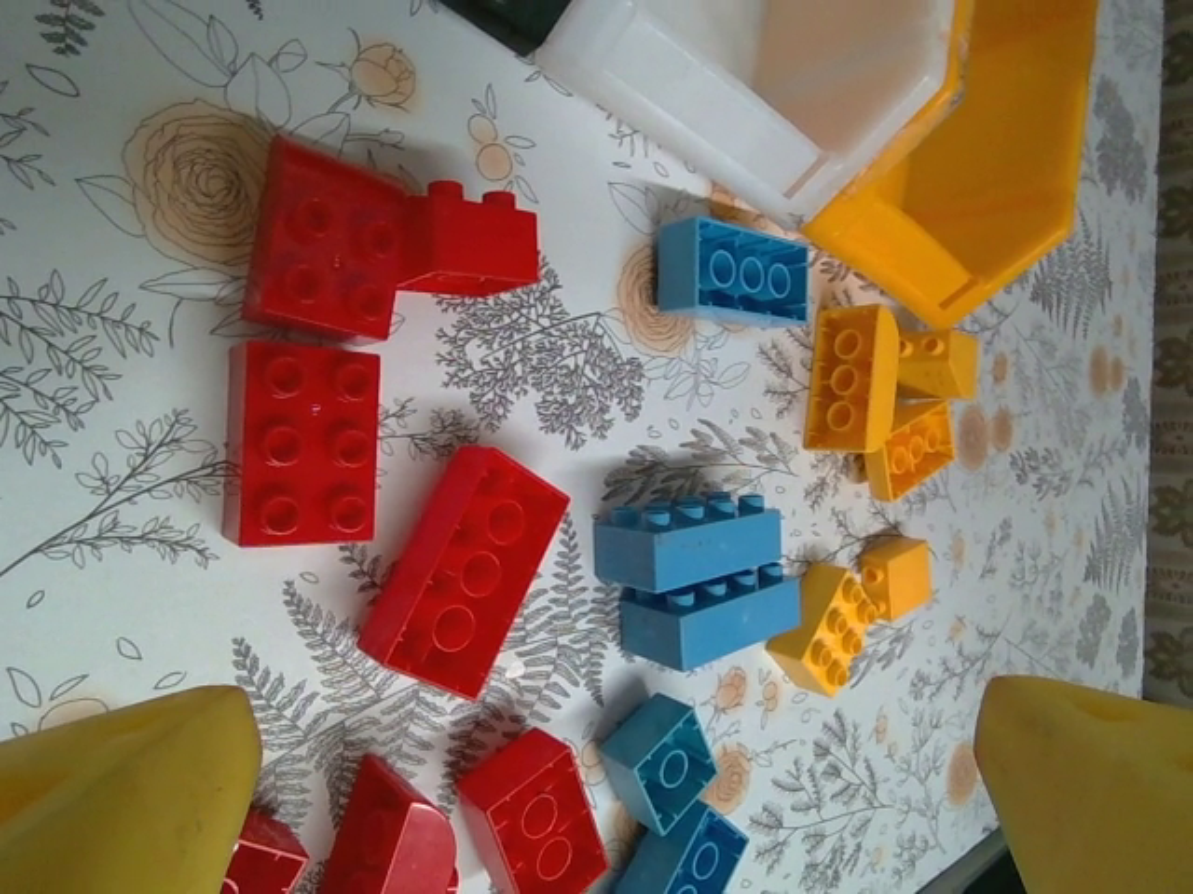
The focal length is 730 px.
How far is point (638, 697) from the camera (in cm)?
26.9
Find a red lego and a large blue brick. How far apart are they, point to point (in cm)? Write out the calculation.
Red lego: at (301, 401), depth: about 17.2 cm
Large blue brick: at (677, 544), depth: about 23.5 cm
Gap in the image plane: about 10.5 cm
Depth gap = 23.5 - 17.2 = 6.3 cm
Straight-line distance = sqrt(gap in the image plane^2 + depth gap^2) = sqrt(10.5^2 + 6.3^2) = 12.2 cm
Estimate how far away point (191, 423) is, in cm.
17.5
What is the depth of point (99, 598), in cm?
16.4
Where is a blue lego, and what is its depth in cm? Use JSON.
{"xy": [722, 270], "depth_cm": 26.4}
